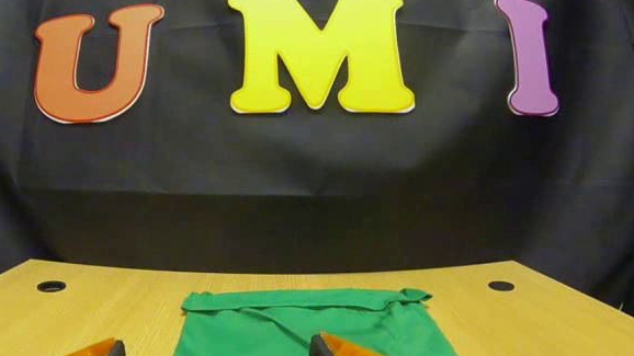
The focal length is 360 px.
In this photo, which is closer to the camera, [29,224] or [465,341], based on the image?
[465,341]

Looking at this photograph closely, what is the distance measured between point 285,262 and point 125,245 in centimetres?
30.5

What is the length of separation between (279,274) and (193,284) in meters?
0.161

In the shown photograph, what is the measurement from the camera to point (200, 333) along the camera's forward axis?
376 millimetres

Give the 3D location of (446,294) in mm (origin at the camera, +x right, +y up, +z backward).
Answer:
(229, -211, -534)

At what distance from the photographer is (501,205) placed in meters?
0.694

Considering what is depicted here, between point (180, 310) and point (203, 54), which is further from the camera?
point (203, 54)

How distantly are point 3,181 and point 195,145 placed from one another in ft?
1.433

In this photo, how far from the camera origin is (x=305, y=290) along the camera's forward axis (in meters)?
0.536

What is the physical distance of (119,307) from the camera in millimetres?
418

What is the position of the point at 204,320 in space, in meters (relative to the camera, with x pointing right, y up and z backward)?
(-0.140, -0.217, -0.415)

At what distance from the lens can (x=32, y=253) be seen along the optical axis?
0.543 metres

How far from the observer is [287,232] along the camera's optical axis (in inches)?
24.41

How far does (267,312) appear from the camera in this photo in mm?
451

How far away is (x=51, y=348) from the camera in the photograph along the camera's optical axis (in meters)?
0.271

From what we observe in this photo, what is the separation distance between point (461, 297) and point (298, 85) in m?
0.494
